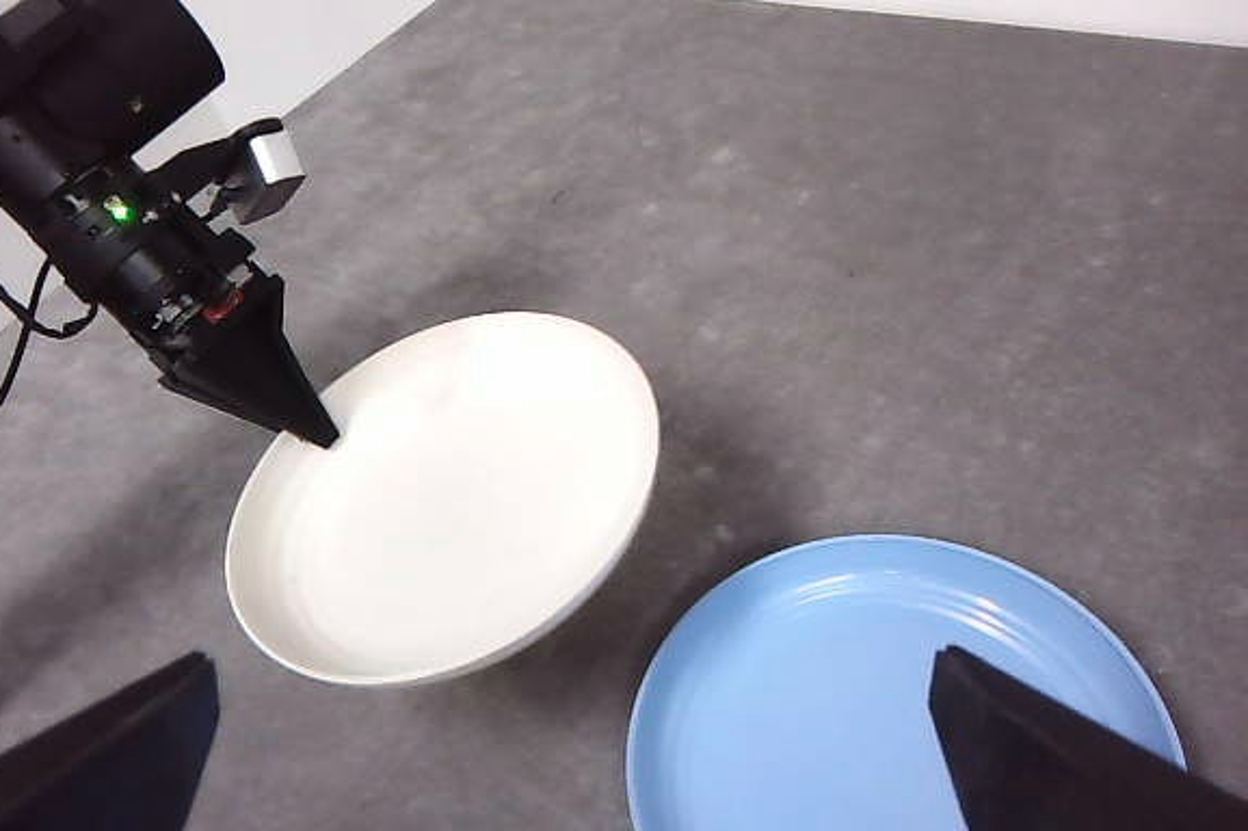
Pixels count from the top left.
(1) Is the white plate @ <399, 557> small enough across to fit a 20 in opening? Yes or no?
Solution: Yes.
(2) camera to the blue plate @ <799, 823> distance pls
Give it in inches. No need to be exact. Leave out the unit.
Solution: 15
